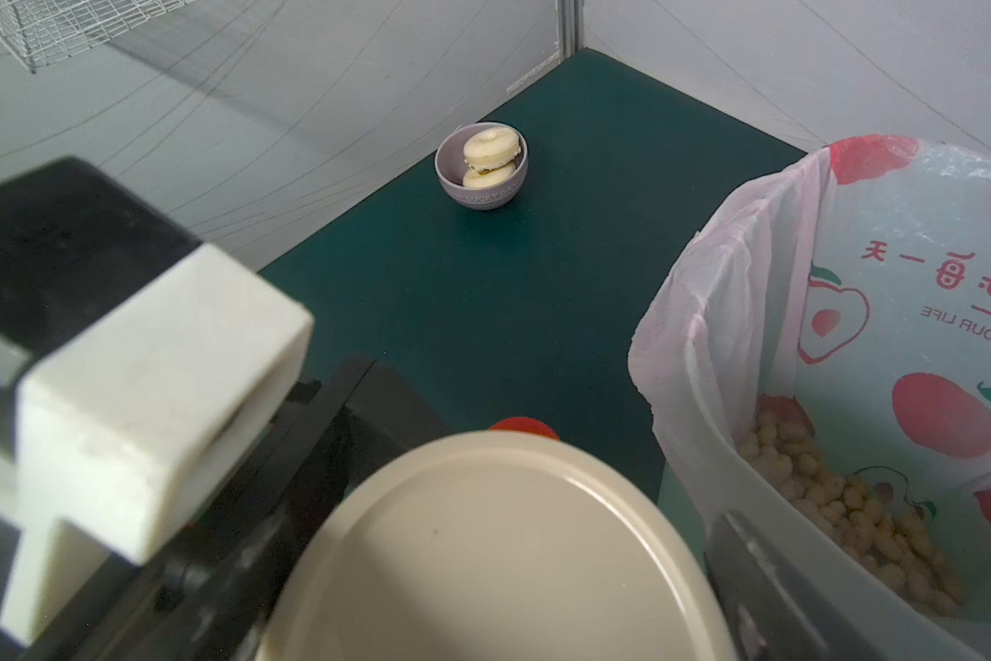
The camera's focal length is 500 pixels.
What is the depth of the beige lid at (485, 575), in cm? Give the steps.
Actual span: about 6.9 cm
Opposite edges: (292, 575), (702, 575)
Apparent span = 702 - 292 = 410 px
Distance from the camera = focal length * actual span / apparent span = 500 * 6.9 / 410 = 8.4 cm
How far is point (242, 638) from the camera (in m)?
0.08
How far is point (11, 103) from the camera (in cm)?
46.6
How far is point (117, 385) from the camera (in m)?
0.06
